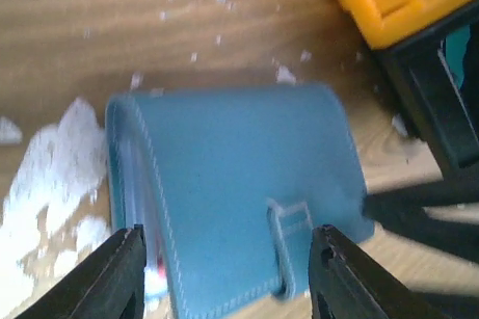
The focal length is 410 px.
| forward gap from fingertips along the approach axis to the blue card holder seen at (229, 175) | 43mm |
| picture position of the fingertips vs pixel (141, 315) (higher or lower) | higher |
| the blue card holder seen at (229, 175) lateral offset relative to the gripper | right by 1mm |
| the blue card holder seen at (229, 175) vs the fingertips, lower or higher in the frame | higher |
